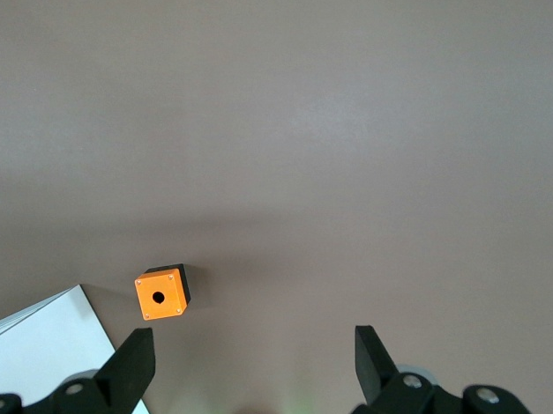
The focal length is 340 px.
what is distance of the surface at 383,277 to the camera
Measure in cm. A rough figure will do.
The z-distance from the camera to the surface at 383,277 is 66 centimetres.

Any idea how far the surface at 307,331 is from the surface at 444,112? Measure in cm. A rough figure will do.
The surface at 307,331 and the surface at 444,112 sit about 49 centimetres from each other.

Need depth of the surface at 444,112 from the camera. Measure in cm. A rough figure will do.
Measured from the camera, the surface at 444,112 is 61 centimetres away.

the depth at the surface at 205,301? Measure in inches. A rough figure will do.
The camera sees the surface at 205,301 at a depth of 26 inches.

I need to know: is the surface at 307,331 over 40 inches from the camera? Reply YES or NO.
NO

